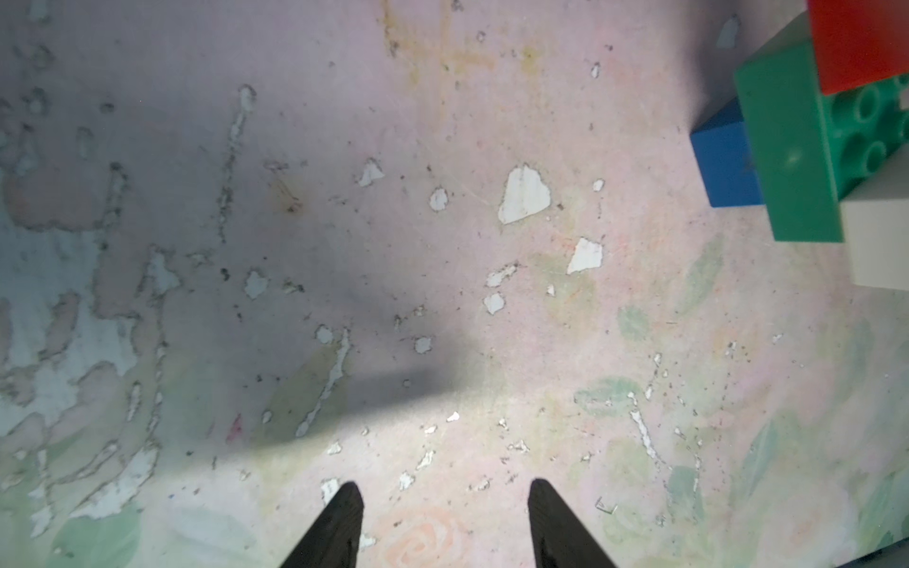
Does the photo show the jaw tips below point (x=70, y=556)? No.
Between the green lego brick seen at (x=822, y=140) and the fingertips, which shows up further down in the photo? The fingertips.
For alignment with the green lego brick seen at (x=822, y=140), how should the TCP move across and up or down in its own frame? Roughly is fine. Right 11 cm / up 9 cm.
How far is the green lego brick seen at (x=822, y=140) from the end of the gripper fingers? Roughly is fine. About 14 cm.
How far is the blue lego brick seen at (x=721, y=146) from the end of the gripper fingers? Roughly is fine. About 15 cm.
